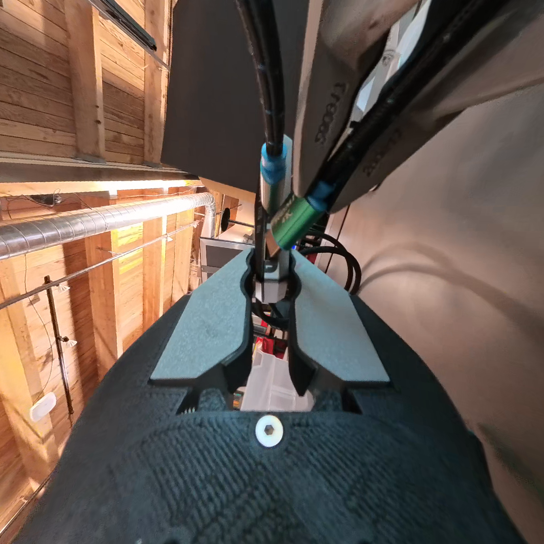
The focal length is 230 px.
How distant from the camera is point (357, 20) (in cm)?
5.2

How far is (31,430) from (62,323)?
1.234 m

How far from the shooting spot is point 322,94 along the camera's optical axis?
0.216 feet

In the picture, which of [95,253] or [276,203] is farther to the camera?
[95,253]

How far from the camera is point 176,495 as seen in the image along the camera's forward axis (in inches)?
1.63

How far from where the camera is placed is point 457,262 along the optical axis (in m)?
0.137

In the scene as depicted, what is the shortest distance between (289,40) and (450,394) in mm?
340

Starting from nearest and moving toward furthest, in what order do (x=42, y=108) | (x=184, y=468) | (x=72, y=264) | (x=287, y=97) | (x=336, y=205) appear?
(x=184, y=468) < (x=336, y=205) < (x=287, y=97) < (x=42, y=108) < (x=72, y=264)

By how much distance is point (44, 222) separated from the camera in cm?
178.6

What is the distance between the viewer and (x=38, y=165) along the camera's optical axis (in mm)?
1816

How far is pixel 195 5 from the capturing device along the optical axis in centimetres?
35.2

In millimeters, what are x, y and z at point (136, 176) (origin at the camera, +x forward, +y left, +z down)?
(2526, 1494, -1062)

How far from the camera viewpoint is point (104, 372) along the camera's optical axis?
157.36 inches

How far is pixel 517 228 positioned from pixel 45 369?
4.384 m

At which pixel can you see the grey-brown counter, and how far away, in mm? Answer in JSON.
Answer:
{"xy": [456, 294], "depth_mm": 131}

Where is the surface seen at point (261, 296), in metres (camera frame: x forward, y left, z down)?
(0.119, 0.005, 0.013)

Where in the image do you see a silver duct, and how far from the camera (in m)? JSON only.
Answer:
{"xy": [88, 223], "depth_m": 2.137}

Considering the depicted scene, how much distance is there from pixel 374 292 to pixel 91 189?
2.270m

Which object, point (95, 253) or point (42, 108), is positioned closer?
point (42, 108)
